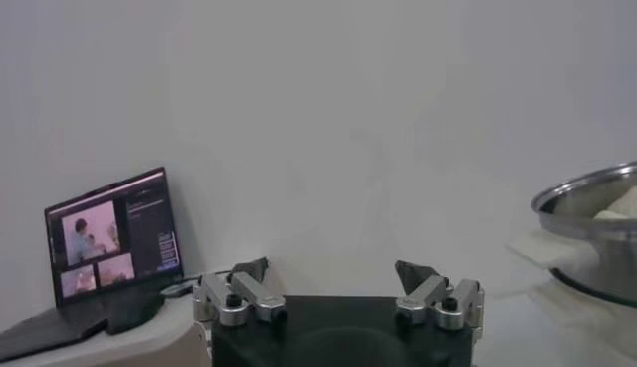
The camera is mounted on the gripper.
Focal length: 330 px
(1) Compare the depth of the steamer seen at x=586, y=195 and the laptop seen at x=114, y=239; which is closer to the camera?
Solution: The steamer.
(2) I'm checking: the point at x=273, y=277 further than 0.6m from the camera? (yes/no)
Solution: yes
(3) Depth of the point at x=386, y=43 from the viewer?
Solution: Depth: 65.1cm.
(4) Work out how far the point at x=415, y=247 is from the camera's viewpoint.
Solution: 65.9cm or so.
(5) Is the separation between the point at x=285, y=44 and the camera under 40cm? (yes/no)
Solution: no
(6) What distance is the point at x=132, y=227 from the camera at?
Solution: It's 75.3cm away.
